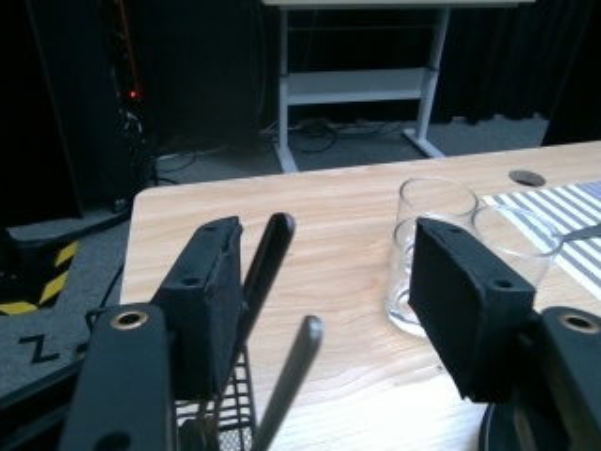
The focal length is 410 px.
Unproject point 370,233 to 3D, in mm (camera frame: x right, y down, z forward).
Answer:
(82, 10, 482)

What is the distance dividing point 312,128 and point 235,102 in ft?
2.219

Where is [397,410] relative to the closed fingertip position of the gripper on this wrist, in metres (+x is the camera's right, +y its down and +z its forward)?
(0.066, 0.131, 0.192)

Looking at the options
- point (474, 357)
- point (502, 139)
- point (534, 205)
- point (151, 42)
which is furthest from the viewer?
point (502, 139)

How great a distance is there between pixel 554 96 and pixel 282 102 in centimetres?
176.4

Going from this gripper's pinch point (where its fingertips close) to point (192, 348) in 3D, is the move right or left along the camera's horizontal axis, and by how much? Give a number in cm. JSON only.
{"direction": "left", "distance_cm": 2.6}

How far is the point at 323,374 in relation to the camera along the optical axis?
0.330 meters

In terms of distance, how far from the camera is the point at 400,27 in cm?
196.6

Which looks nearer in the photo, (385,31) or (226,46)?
(226,46)

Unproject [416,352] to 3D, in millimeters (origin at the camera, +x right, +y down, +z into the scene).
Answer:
(98, 108, 350)

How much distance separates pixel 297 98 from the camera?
6.191 ft

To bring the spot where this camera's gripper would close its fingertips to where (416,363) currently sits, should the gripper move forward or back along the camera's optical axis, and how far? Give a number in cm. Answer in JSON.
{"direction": "forward", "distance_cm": 22.7}

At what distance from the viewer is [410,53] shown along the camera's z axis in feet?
6.903

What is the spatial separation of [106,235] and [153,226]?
1.125m

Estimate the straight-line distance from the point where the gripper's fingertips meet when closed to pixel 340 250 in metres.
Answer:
0.344

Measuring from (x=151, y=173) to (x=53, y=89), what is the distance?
562 mm

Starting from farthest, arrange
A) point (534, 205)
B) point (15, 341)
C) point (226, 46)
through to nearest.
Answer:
point (226, 46) > point (15, 341) > point (534, 205)

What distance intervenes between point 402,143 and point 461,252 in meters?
2.194

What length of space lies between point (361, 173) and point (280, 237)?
0.449 meters

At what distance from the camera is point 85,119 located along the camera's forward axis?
132.2cm

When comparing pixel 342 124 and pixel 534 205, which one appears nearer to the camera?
pixel 534 205

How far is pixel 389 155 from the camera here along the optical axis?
2062 mm

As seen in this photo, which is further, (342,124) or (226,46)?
(342,124)

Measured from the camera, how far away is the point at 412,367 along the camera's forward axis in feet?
1.106

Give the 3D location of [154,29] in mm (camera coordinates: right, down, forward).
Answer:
(-614, -827, 1693)

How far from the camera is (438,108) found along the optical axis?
7.723ft

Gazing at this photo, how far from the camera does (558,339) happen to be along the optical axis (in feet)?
0.206
